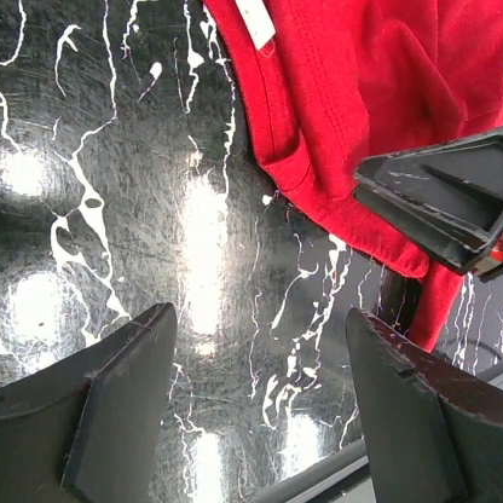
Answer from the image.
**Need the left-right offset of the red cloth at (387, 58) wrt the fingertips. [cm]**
right: 7.5 cm

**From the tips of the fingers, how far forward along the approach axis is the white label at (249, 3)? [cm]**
roughly 15.5 cm

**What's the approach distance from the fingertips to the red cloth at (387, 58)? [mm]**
roughly 199 mm

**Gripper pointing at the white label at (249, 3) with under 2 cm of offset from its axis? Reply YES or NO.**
NO

